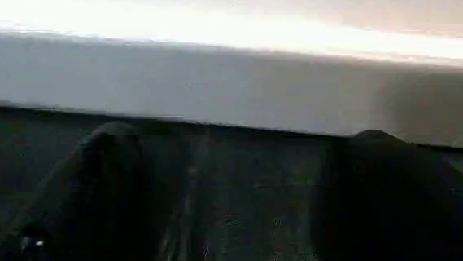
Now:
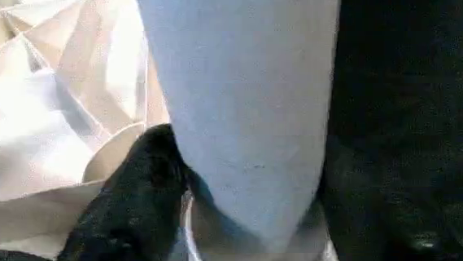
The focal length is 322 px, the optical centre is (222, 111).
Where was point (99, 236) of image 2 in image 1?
on the gripper
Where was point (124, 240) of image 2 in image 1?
on the gripper
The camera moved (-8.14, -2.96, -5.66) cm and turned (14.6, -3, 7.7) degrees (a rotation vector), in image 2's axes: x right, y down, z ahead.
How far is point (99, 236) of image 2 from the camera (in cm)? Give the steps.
In image 1: it moves with the camera, so can't triangulate
Depth ~ 5.8 cm
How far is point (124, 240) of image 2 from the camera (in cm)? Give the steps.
In image 1: it moves with the camera, so can't triangulate
Depth ~ 5.8 cm
